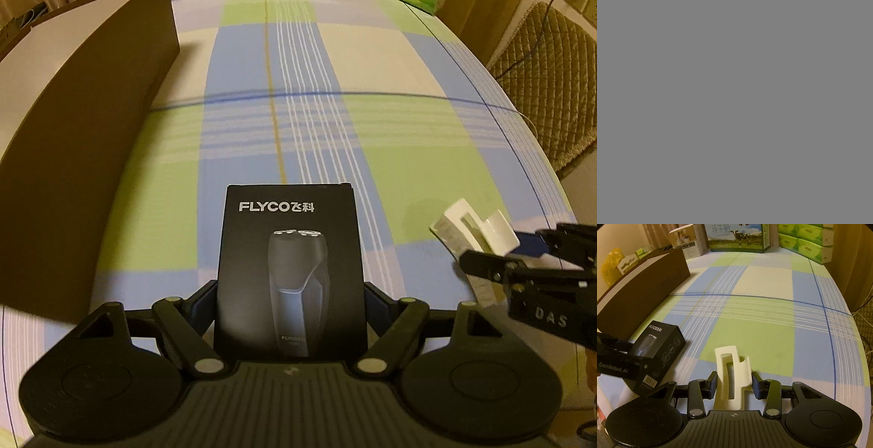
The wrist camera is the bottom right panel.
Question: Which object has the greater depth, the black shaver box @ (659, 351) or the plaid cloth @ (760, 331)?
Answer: the plaid cloth

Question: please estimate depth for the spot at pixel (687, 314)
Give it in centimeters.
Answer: about 28.1 cm

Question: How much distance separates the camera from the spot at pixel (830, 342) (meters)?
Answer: about 0.189 m

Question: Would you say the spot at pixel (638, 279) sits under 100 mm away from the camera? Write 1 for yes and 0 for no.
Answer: 0

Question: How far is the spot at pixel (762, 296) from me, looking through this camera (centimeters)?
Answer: about 28.3 cm

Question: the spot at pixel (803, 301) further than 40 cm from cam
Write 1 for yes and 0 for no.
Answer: 0

